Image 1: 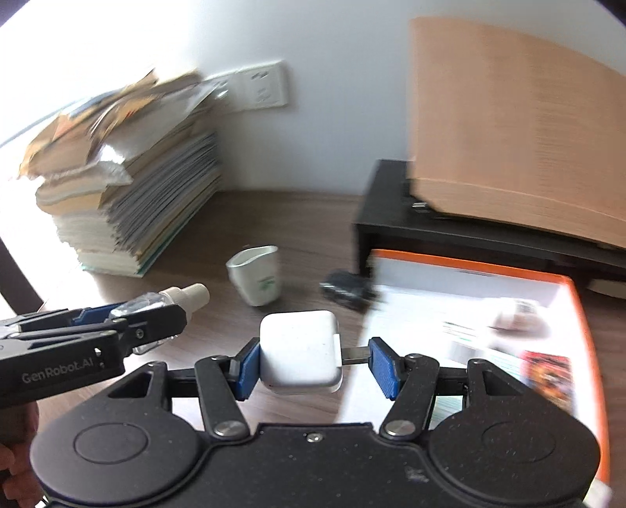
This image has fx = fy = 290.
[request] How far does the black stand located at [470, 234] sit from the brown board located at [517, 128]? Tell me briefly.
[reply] They're about 5.8 inches apart.
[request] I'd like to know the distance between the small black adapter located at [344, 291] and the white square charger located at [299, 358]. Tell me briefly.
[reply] About 7.2 inches, straight-line.
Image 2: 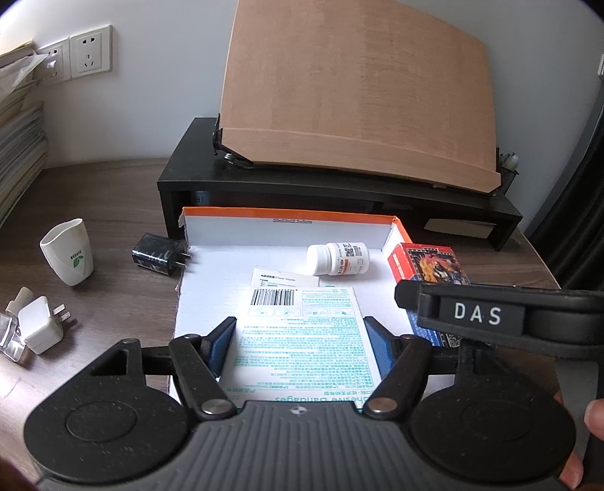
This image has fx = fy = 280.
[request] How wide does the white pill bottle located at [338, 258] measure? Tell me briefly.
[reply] 1.2 inches wide.
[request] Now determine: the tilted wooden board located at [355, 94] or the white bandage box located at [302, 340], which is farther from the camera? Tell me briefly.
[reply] The tilted wooden board.
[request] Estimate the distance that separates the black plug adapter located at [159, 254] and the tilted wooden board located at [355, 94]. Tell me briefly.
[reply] roughly 10.6 inches
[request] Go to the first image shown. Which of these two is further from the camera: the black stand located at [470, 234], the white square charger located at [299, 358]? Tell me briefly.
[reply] The black stand sits farther back.
